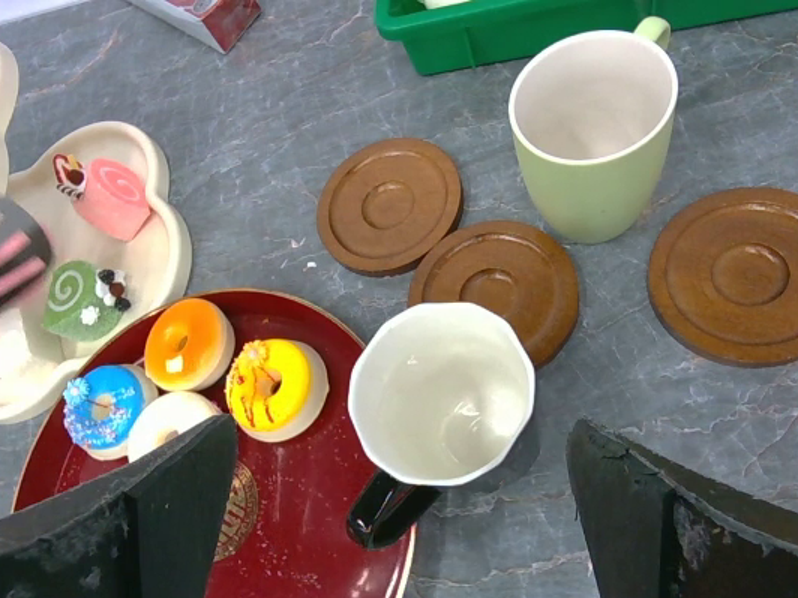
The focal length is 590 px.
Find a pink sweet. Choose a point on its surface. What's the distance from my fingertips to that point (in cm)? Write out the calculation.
Where the fingertips would meet: at (398, 431), depth: about 14.9 cm
Pink sweet: at (114, 206), depth: about 47.1 cm
Ahead = object depth - fingertip depth = 47.1 - 14.9 = 32.2 cm
Right of the fingertips: about -23.4 cm
Down from the fingertips: about -14.4 cm
Total distance = sqrt(ahead^2 + right^2 + down^2) = sqrt(32.2^2 + (-23.4)^2 + (-14.4)^2) = 42.3 cm
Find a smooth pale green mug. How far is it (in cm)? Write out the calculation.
Location: (594, 98)
Edges: (581, 33), (622, 231)
Apparent span = sqrt((622 - 581)^2 + (231 - 33)^2) = 202 px
Physical span: about 11.2 cm
Depth = focal length * physical span / apparent span = 590 * 11.2 / 202 = 32.7 cm
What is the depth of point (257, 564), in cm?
37.2
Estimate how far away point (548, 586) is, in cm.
32.2
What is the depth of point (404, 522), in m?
0.280
